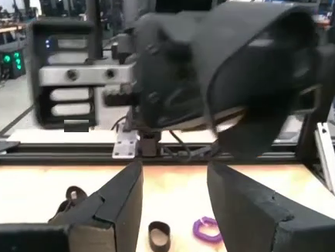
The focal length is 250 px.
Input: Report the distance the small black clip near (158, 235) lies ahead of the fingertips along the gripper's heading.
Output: approximately 0.209 metres
